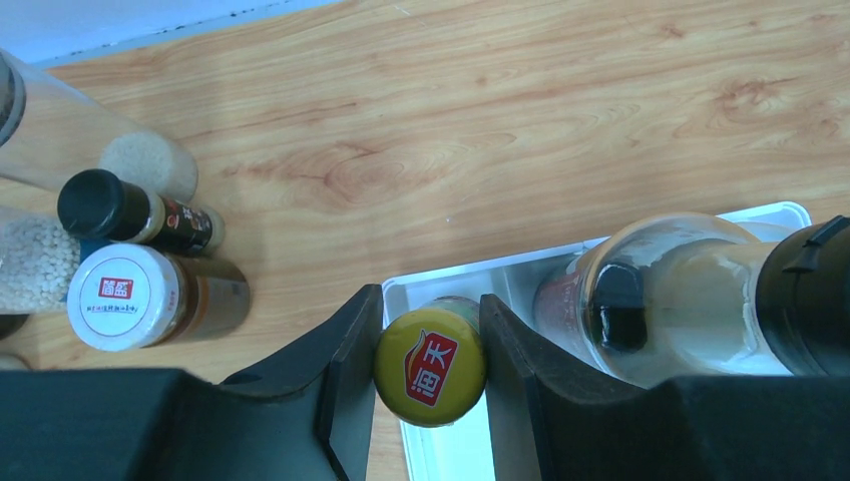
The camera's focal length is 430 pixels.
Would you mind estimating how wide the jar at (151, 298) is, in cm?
6 centimetres

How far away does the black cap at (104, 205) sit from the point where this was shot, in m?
0.24 metres

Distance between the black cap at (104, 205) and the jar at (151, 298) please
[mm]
59 millimetres

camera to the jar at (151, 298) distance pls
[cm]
24 centimetres

